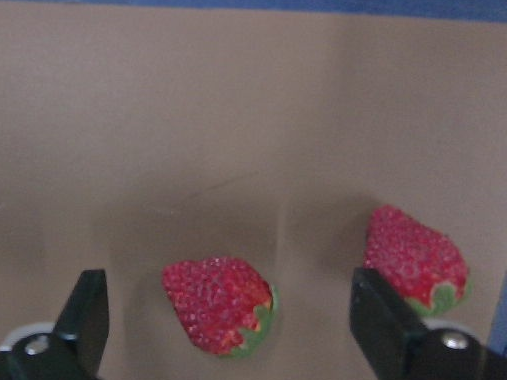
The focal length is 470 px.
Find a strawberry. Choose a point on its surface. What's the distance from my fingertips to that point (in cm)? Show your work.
Where the fingertips would meet: at (228, 289), depth ~ 15.9 cm
Strawberry: at (225, 305), depth ~ 14.2 cm
Ahead = object depth - fingertip depth = 14.2 - 15.9 = -1.7 cm
Right of the fingertips ~ -0.2 cm
Down from the fingertips ~ 0.1 cm
Straight-line distance = sqrt(ahead**2 + right**2 + down**2) = sqrt((-1.7)**2 + (-0.2)**2 + 0.1**2) = 1.7 cm
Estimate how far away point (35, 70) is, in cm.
14.7
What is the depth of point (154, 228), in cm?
16.2
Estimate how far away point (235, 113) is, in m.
0.15
